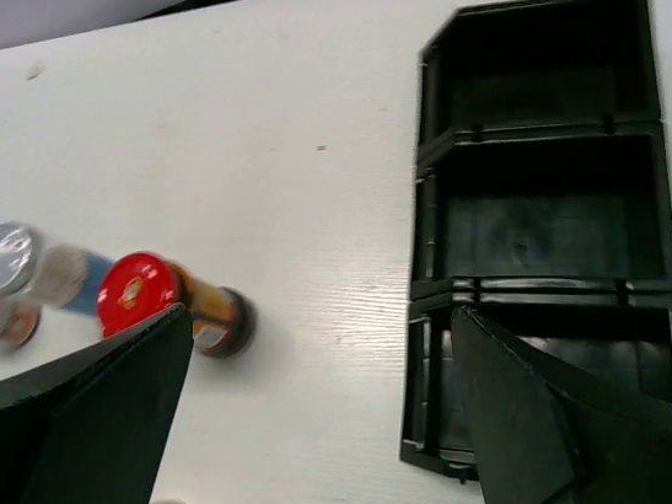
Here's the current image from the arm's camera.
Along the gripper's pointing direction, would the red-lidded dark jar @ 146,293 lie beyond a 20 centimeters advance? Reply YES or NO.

NO

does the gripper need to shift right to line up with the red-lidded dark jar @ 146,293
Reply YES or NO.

NO

